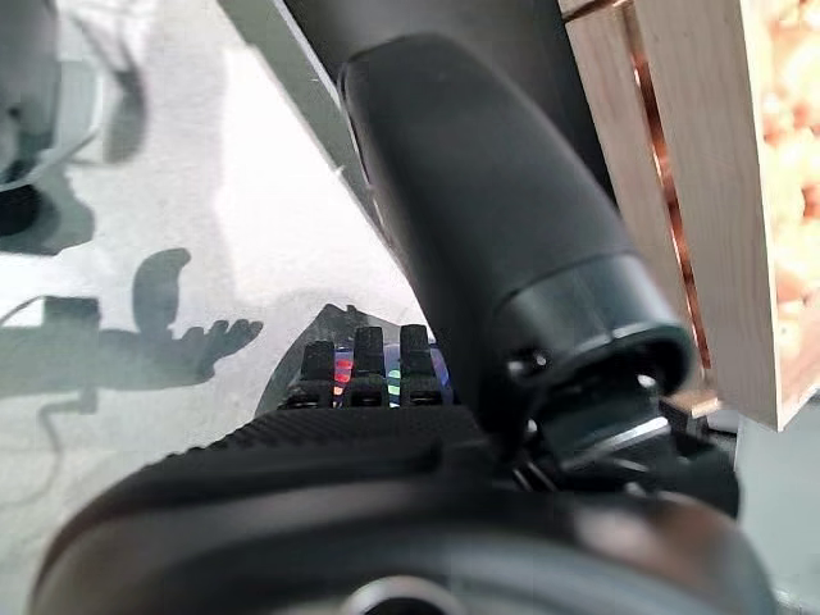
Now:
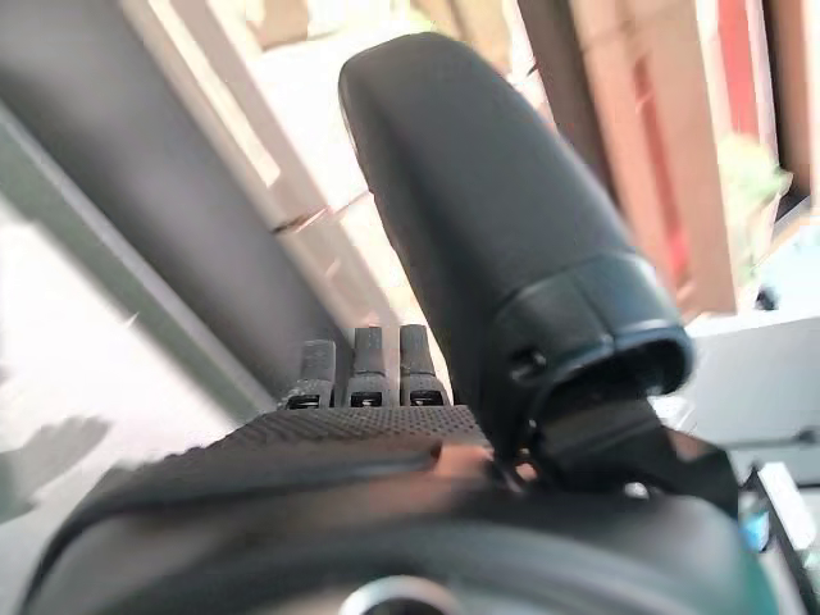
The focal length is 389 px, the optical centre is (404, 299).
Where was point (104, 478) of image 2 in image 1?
[326, 312]
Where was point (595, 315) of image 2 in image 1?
on the gripper
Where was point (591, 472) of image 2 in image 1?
on the gripper
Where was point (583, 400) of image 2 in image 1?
on the gripper
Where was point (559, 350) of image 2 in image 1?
on the gripper
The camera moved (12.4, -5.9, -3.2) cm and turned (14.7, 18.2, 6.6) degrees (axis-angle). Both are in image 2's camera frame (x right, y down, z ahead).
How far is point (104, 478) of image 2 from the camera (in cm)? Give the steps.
Match in image 1: (326, 312)
Lens distortion: small
Corrected for the turn = (326, 312) rotated by (-14.7, -18.2, -6.6) degrees = (184, 443)
Parallax in x = 184 − 104 = 80 px
Pixels from centre = 184 − 404 = -220 px
Depth = (focal length × move right − pixels from centre × move ahead) / parallax = (389 × 12.4 − (-220) × (-3.2)) / 80 = (4823.6 − 704) / 80 = 4119.6 / 80 = 51.5 cm
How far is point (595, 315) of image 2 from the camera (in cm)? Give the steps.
Match in image 1: it moves with the camera, so can't triangulate
Depth ≈ 5.1 cm
